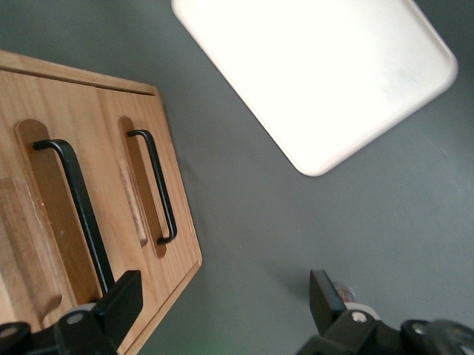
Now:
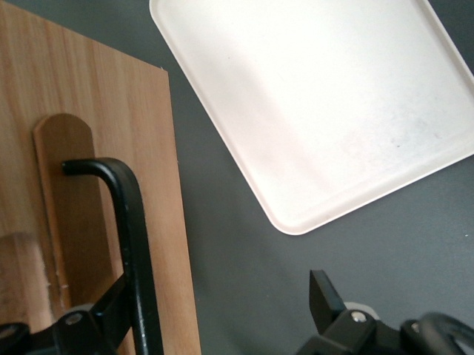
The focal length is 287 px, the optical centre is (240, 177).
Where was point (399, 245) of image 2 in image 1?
[397, 169]
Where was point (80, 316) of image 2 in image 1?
on the gripper
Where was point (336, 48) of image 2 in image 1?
[330, 23]
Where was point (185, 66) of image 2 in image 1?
[208, 53]
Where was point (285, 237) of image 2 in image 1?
[309, 179]
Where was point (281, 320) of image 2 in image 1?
[312, 249]
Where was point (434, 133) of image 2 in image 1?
[412, 78]
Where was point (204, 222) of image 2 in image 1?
[239, 180]
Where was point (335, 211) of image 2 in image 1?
[345, 151]
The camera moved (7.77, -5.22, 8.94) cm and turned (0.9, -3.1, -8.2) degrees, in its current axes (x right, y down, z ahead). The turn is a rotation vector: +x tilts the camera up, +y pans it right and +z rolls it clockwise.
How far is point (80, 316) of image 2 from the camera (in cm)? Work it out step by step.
Same point in image 1: it moves with the camera, so can't triangulate
Estimated depth ≈ 10.2 cm
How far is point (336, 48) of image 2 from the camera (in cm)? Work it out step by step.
Same point in image 1: (330, 23)
Lens distortion: small
Corrected for the turn = (330, 23) rotated by (-0.9, 3.1, 8.2) degrees = (368, 41)
Disparity in x = 368 − 336 = 32 px
Pixels from centre = 368 − 240 = 128 px
Depth = (focal length × move right − pixels from centre × move ahead) / disparity = (287 × 7.77 − 128 × 8.94) / 32 = (2229.99 − 1144.32) / 32 = 1085.67 / 32 = 33.9 cm
